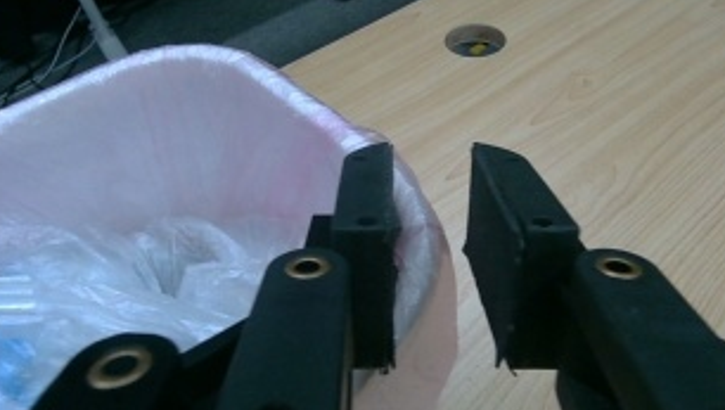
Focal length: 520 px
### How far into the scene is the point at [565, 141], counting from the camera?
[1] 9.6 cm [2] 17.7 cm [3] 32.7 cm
[3] 32.7 cm

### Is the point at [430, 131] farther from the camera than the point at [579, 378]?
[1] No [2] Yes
[2] Yes

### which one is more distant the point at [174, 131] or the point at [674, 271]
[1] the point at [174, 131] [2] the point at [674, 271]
[2] the point at [674, 271]

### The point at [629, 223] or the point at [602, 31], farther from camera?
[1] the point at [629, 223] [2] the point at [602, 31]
[2] the point at [602, 31]

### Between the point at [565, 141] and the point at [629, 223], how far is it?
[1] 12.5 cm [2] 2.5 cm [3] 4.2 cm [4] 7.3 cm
[4] 7.3 cm

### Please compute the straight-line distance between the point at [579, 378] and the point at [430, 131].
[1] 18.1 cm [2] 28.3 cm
[2] 28.3 cm

